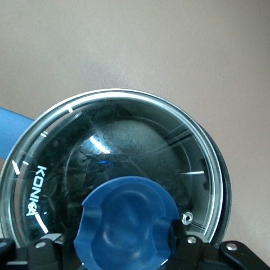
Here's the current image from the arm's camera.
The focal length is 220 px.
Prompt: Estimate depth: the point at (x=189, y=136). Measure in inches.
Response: 7.0 inches

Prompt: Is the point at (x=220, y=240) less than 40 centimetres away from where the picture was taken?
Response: Yes

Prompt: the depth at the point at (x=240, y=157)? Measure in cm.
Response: 26.3 centimetres

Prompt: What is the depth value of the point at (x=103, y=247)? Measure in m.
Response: 0.125 metres

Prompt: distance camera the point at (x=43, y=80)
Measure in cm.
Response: 25.0 centimetres

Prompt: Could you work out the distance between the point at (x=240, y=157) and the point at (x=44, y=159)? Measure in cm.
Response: 22.1 centimetres

